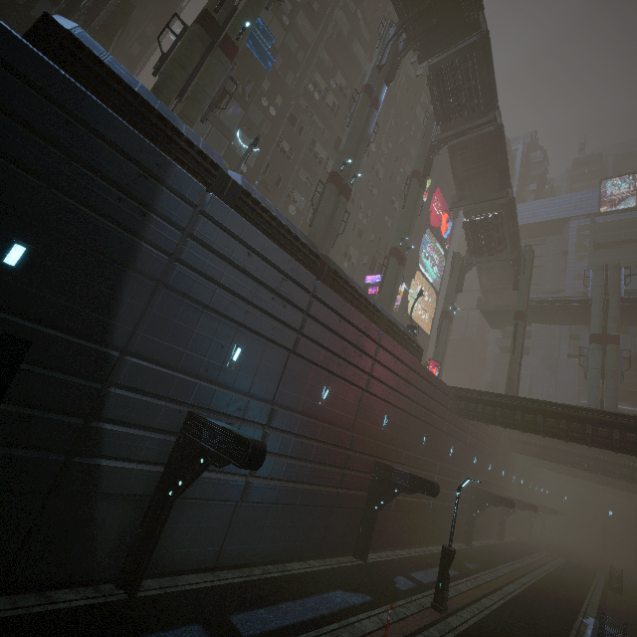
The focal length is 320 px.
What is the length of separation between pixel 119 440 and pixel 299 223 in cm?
2378

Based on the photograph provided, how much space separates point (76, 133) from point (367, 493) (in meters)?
19.6

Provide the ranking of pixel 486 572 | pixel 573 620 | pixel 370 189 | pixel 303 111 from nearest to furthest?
1. pixel 573 620
2. pixel 486 572
3. pixel 303 111
4. pixel 370 189

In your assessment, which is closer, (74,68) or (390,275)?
(74,68)

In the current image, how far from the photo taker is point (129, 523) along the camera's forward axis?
9406 millimetres

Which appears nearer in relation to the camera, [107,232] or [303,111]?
[107,232]

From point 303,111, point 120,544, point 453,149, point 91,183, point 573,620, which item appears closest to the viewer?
point 91,183

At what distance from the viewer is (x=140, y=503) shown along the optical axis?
9617mm

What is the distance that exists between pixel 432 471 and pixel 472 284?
184ft

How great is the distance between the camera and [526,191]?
76125mm

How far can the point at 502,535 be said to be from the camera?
36594 mm

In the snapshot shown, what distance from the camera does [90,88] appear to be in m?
8.93

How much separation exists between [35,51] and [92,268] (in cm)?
517

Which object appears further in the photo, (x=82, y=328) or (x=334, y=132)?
(x=334, y=132)

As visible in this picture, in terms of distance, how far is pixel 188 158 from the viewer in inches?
428

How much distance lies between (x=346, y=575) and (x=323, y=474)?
439cm

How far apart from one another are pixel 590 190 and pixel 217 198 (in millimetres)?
68067

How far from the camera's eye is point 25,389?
7566 millimetres

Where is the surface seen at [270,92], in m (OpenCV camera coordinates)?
(-4.03, -18.88, 26.56)

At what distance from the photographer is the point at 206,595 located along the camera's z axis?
980cm

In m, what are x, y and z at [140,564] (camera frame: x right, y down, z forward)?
(-4.97, 6.89, 8.91)

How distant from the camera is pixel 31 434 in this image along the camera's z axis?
765cm

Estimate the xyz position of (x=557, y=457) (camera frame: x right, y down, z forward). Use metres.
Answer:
(27.81, 16.13, 37.00)
